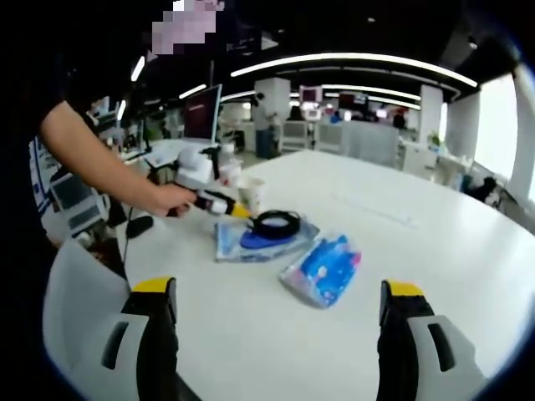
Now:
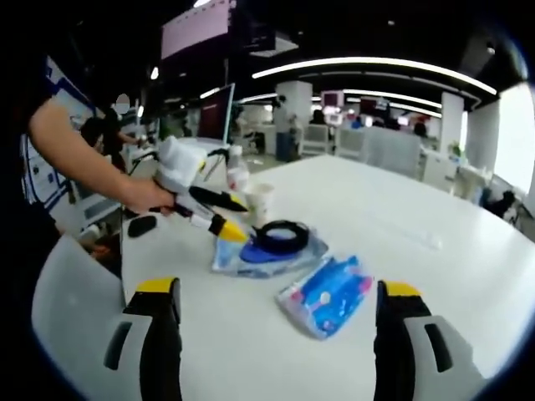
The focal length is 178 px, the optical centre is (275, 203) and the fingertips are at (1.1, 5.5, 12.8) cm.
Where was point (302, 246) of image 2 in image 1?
[295, 231]
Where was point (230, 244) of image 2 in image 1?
[231, 234]
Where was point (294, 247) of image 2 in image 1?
[289, 232]
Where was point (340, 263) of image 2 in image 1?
[331, 242]
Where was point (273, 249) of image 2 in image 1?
[270, 235]
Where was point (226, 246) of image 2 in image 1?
[227, 237]
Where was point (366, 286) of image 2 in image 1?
[356, 260]
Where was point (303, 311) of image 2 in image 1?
[306, 283]
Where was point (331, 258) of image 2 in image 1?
[322, 239]
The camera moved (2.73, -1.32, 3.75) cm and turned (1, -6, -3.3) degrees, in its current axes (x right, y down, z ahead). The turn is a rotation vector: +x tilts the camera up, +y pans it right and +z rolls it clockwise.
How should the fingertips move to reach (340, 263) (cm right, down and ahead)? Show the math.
Same point in image 1: (331, 242)
Lens distortion: too large to triangulate
Depth ~ 27.3 cm
Right of the camera ~ 11.0 cm
Down from the camera ~ 10.2 cm
From the fingertips = (right, down, depth) - fingertips = (11.0, 10.2, 27.3) - (1.1, 5.5, 12.8) = (9.9, 4.7, 14.5) cm
Between the fingers? no
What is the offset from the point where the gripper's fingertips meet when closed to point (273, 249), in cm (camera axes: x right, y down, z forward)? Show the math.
Same point in image 1: (270, 235)
Lens distortion: small
With the camera's turn undone = (270, 235) rotated by (-1, 6, 3.3) degrees = (287, 238)
Shift in x = 287 - 273 = 14 px
Pixels from centre = 287 - 275 = 12 px
Depth = (focal length * move right - pixels from centre * move ahead) / shift = (178 * 2.73 - 12 * 3.75) / 14 = (485.94 - 45) / 14 = 440.94 / 14 = 31.5 cm
Right of the camera ~ -0.3 cm
Down from the camera ~ 8.4 cm
From the fingertips = (right, down, depth) - fingertips = (-0.3, 8.4, 31.5) - (1.1, 5.5, 12.8) = (-1.4, 2.9, 18.7) cm
Between the fingers? no
